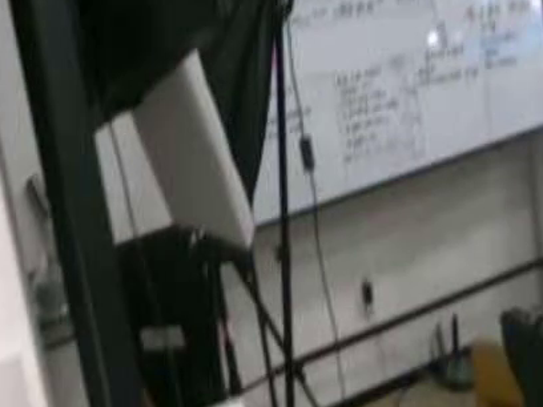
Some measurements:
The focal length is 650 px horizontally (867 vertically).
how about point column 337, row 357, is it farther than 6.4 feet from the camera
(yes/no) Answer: yes
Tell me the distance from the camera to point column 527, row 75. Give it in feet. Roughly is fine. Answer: 10
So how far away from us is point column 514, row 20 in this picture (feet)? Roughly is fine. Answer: 10
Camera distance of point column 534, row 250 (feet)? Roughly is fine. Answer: 11
